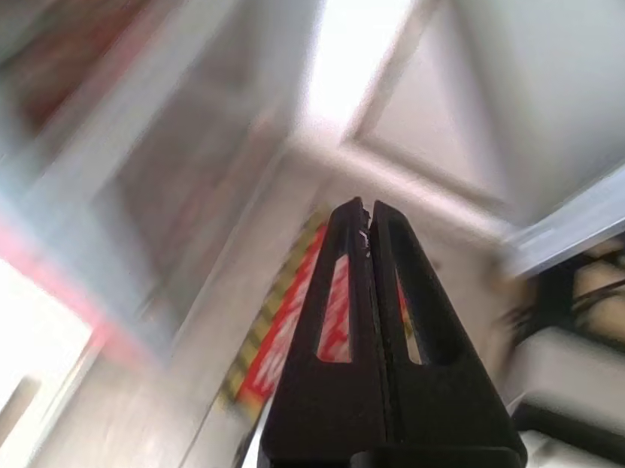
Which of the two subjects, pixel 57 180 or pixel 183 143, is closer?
pixel 57 180

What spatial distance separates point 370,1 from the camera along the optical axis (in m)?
0.842

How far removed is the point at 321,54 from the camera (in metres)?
0.979

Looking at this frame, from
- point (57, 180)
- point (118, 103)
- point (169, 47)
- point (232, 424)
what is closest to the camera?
point (57, 180)

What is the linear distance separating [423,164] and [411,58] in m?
0.316

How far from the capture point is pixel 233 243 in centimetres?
133.4

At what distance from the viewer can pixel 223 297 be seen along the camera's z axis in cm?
127.6

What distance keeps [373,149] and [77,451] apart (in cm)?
97.6

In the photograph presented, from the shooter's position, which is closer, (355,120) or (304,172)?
(355,120)

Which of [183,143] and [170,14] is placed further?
[183,143]

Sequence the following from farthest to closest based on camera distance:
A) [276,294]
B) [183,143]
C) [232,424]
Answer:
[276,294] → [232,424] → [183,143]

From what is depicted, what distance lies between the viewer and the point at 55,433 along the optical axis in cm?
108.0

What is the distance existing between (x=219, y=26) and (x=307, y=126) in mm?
716

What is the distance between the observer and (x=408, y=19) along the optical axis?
2.796ft

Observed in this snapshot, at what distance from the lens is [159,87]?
42.0cm

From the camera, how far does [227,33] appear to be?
1.703 ft

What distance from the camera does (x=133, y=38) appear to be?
14.79 inches

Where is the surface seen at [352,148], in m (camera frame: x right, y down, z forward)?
(0.098, -0.212, 1.200)

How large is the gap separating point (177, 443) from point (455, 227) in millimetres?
919

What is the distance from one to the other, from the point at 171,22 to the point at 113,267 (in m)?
0.242

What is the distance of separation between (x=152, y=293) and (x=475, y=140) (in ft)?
2.450

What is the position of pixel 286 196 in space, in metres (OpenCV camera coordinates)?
(-0.075, -0.111, 1.420)

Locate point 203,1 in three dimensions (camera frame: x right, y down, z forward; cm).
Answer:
(-9.4, -20.2, 42.5)
